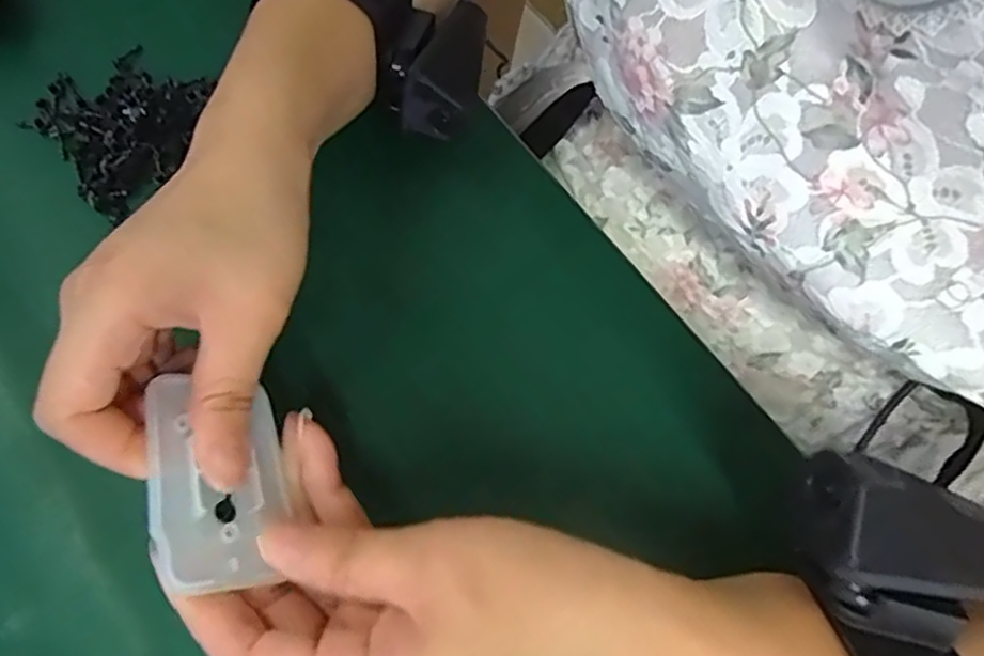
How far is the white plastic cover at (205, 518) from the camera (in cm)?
22.7
